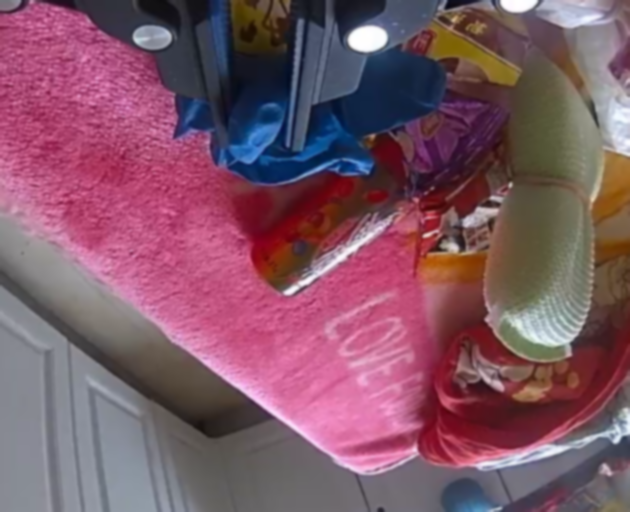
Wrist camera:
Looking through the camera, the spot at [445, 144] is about 17.8 centimetres away.
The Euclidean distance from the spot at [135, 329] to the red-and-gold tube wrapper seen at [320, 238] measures 106.5 centimetres.
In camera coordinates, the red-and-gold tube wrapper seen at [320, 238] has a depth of 21.2 centimetres.
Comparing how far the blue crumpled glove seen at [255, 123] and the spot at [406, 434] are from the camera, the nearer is the blue crumpled glove seen at [255, 123].
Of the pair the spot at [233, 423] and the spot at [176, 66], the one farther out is the spot at [233, 423].
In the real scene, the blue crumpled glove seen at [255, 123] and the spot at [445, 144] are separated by 9.9 centimetres, point to point.
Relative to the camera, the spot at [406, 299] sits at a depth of 32.2 centimetres.
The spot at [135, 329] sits 115.8 centimetres from the camera.
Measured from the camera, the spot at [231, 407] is 163.6 centimetres away.
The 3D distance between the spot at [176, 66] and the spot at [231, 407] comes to 166.9 centimetres.
